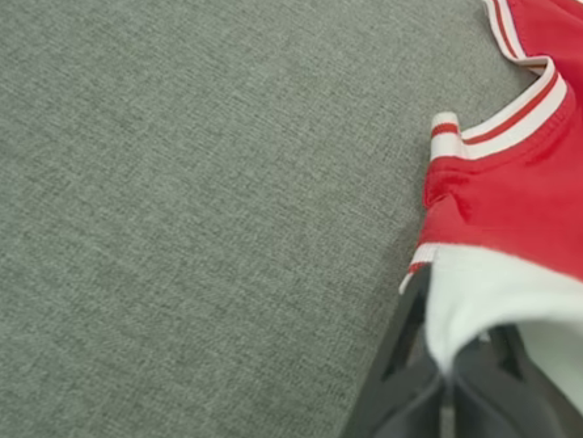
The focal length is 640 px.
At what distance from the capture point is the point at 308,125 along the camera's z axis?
0.215 metres

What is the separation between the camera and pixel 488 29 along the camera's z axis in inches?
11.51

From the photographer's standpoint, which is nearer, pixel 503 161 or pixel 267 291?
pixel 267 291

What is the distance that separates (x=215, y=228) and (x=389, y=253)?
0.167 ft

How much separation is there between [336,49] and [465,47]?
0.219 ft

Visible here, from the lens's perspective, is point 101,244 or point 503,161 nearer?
point 101,244

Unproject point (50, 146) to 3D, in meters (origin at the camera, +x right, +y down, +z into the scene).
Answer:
(-0.063, -0.019, 0.188)

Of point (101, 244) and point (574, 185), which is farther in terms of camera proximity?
point (574, 185)

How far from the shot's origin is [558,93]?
0.250 metres

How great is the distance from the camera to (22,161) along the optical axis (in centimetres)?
18.3

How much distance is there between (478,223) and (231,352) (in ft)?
0.284

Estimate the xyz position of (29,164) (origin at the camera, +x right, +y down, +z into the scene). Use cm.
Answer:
(-6.6, -1.4, 18.3)

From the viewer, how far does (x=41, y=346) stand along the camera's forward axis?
0.160 m

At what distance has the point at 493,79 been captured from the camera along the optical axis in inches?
10.37

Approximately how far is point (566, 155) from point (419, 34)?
0.267 ft

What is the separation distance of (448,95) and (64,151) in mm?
137

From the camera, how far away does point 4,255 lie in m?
0.168

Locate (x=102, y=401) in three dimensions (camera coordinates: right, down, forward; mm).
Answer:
(-42, 42, 158)

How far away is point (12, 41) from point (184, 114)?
52 mm

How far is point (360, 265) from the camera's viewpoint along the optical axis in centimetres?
18.9

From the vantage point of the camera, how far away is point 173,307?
0.172 meters
